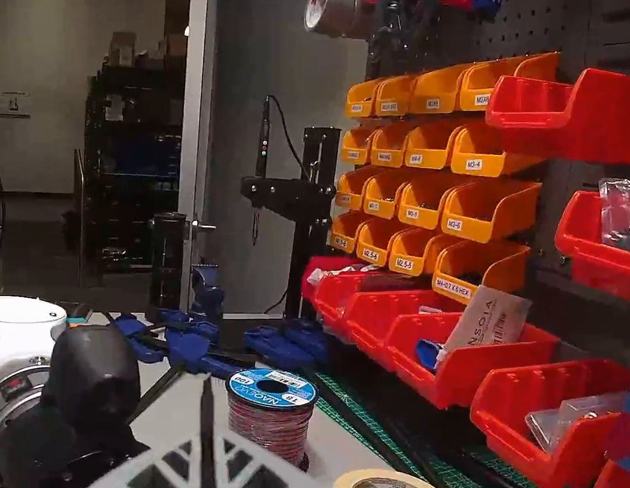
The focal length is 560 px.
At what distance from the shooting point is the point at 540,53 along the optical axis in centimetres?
70.5

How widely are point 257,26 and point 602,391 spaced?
161.4 cm

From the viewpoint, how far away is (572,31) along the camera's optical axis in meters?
0.660

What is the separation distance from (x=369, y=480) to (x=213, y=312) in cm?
54.5

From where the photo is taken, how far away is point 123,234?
14.416 ft

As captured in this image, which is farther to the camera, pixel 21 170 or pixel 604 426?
pixel 21 170

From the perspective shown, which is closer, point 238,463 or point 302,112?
point 238,463

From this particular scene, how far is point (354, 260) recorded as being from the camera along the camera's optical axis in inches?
37.35

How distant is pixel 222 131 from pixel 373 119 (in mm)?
1110

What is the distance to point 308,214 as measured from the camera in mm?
945

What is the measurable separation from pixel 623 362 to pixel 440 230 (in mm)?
275

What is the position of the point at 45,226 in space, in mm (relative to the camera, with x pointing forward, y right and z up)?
(4892, -2490, 206)

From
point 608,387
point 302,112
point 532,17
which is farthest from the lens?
point 302,112

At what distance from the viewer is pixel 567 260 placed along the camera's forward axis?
0.660m

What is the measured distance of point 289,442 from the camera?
552 mm

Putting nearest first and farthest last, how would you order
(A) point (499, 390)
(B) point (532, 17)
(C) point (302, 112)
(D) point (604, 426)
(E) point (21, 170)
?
(D) point (604, 426), (A) point (499, 390), (B) point (532, 17), (C) point (302, 112), (E) point (21, 170)

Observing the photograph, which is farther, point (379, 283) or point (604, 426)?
point (379, 283)

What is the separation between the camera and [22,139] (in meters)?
4.673

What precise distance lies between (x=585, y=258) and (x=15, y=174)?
520.1cm

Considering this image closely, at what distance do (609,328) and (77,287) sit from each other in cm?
352.1

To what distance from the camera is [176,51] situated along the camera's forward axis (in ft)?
15.118

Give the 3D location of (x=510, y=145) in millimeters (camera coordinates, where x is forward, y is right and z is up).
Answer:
(558, 187, 94)

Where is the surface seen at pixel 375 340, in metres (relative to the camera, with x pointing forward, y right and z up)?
(0.693, 0.078, -0.117)
